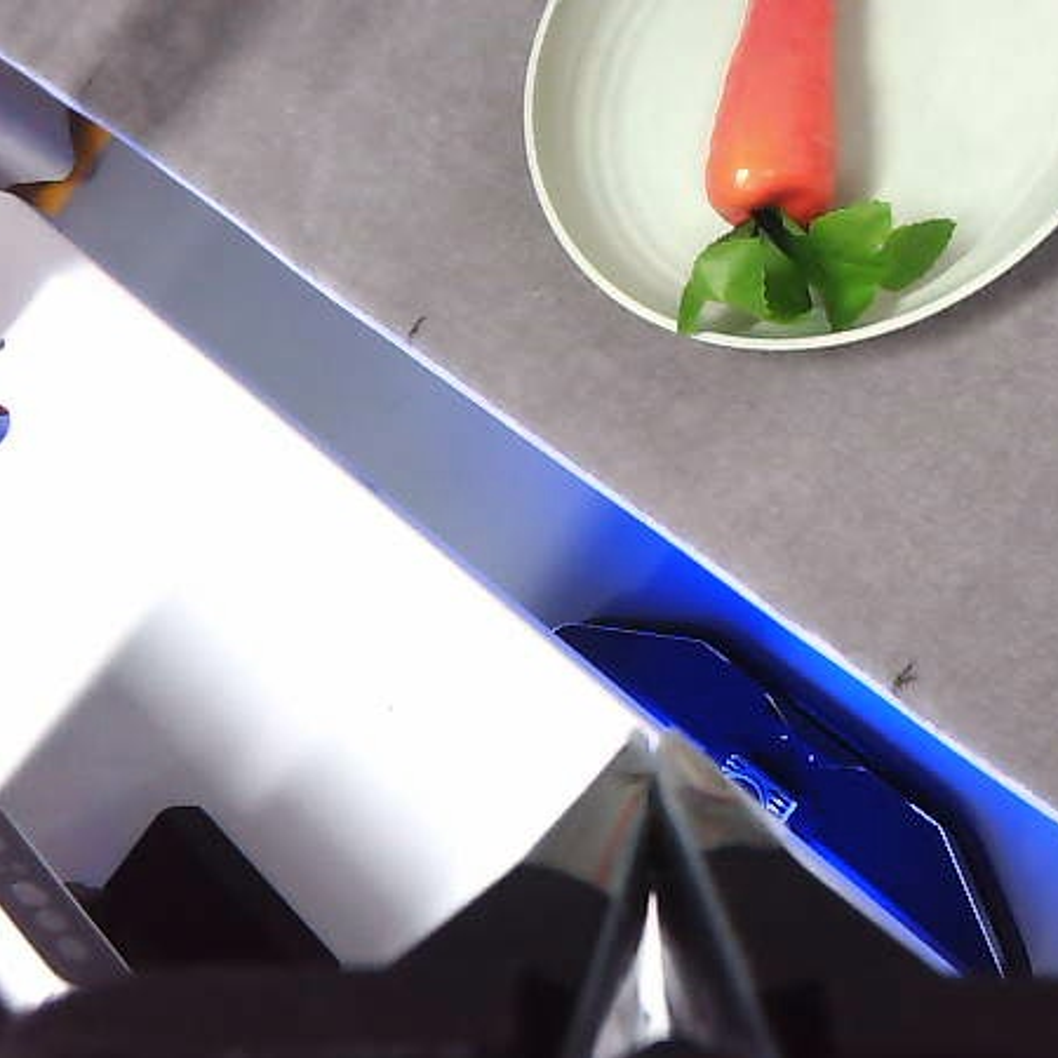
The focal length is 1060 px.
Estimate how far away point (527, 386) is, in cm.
37.9
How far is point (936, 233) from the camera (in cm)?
31.2
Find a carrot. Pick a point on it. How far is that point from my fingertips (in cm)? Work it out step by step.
Where the fingertips would meet: pixel (655, 765), depth ≈ 13.4 cm
Carrot: pixel (774, 118), depth ≈ 32.0 cm
Ahead = object depth − fingertip depth = 32.0 − 13.4 = 18.6 cm
Right of the fingertips ≈ 3.6 cm
Down from the fingertips ≈ -15.9 cm
Straight-line distance = √(ahead² + right² + down²) = √(18.6² + 3.6² + (-15.9)²) = 24.7 cm
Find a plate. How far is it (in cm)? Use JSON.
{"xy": [983, 111], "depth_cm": 34.0}
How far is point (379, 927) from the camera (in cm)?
35.8
